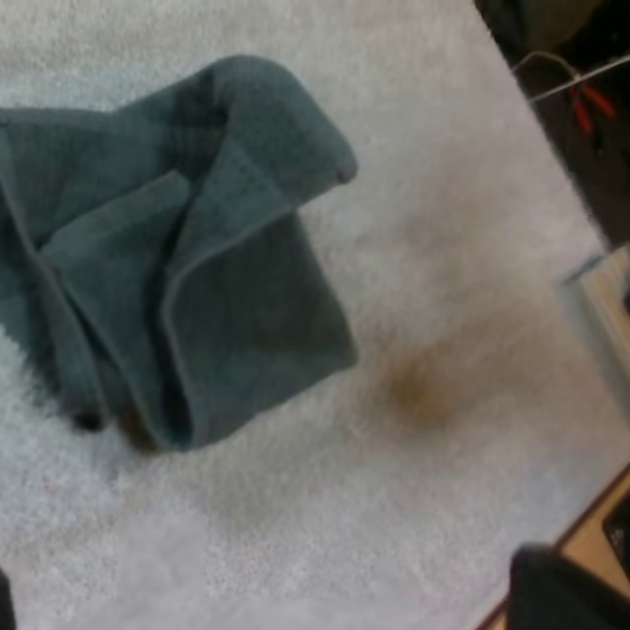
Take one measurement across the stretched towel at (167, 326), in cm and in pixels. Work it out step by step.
Actual span ≈ 13.3 cm
Edge pixels: (122, 108), (192, 447)
Span in pixels = √((192 − 122)² + (447 − 108)²) = 346 px
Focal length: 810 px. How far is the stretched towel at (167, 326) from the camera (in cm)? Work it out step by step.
Distance = focal length × actual span / span in pixels = 810 × 13.3 / 346 = 31.1 cm
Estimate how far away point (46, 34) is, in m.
0.31
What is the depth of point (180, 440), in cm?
28.6
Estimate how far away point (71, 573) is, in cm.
25.6
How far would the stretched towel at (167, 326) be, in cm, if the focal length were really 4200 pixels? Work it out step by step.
Distance = focal length × actual span / span in pixels = 4200 × 13.3 / 346 = 161.4 cm
